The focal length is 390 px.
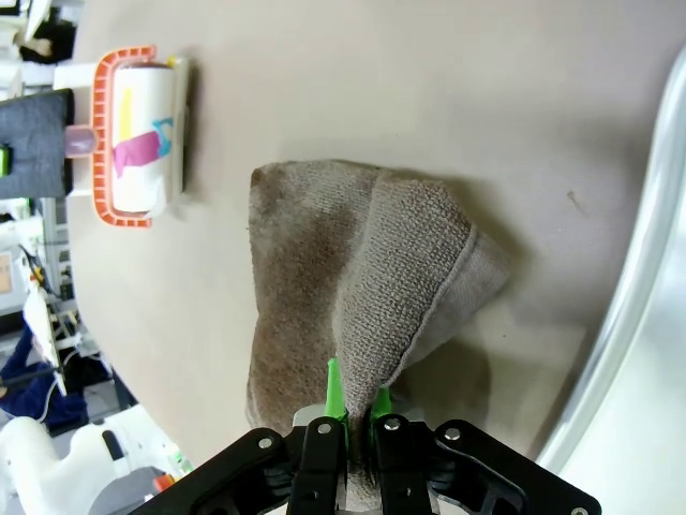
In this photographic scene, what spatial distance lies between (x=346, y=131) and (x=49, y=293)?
6.932 ft

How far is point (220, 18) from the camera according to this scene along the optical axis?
23.2 centimetres

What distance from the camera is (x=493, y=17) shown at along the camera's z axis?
12.9cm

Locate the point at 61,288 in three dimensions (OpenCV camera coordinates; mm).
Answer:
(-1399, 114, 1599)

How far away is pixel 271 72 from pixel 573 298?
199 mm

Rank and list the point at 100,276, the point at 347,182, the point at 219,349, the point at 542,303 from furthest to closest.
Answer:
1. the point at 100,276
2. the point at 219,349
3. the point at 347,182
4. the point at 542,303

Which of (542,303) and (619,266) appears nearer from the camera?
(619,266)

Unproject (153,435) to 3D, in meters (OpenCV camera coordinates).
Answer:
(-0.340, 0.305, 0.604)

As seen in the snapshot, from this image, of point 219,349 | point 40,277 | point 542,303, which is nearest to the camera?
point 542,303

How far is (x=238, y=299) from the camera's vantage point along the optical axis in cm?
27.1

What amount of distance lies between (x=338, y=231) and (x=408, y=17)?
0.104 metres

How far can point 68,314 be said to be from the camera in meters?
1.733

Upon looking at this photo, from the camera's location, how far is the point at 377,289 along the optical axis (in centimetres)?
12.5

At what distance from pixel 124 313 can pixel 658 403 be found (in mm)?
522

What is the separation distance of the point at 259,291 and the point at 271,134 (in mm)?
92

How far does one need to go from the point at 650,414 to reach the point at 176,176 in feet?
1.058

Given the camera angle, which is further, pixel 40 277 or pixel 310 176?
pixel 40 277

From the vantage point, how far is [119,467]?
0.539m

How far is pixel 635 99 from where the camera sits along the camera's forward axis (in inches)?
4.09

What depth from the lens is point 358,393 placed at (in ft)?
0.388

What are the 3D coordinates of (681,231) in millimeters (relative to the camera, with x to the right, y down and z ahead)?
(118, -12, 100)

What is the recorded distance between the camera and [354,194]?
0.167 m
